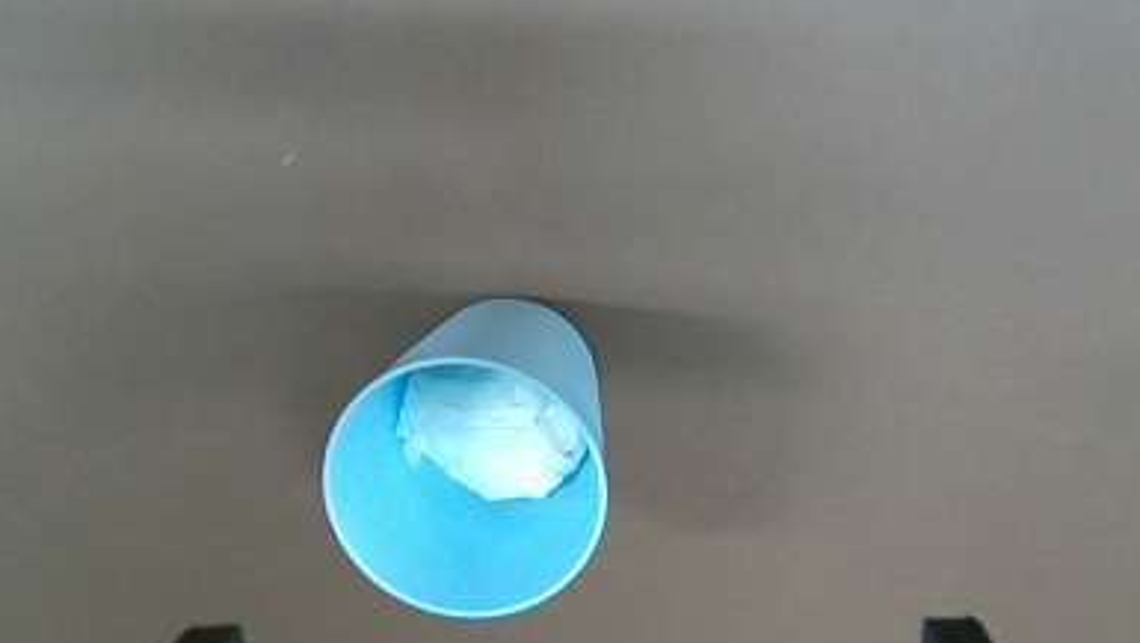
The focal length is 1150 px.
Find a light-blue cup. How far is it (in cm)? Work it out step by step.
Location: (463, 555)
Opposite edges: (464, 309), (464, 617)
Size in pixels = 617 - 309 = 308 px
True size: about 8.9 cm
Distance from the camera = focal length * true size / size in pixels = 1150 * 8.9 / 308 = 33.2 cm
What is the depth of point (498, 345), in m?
0.32
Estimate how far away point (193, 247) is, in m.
0.38
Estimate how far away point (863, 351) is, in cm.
37.5
